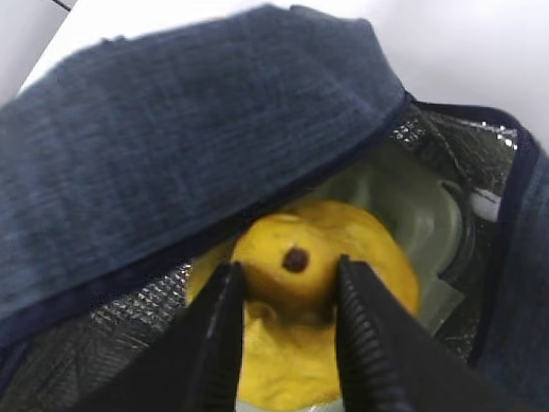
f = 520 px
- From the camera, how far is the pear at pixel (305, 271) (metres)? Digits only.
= 0.114
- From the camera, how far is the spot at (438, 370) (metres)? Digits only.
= 0.076
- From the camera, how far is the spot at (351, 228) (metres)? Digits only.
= 0.134
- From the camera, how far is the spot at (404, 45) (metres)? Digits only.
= 0.341
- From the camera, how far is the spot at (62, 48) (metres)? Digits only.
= 0.643
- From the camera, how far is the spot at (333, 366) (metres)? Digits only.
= 0.120
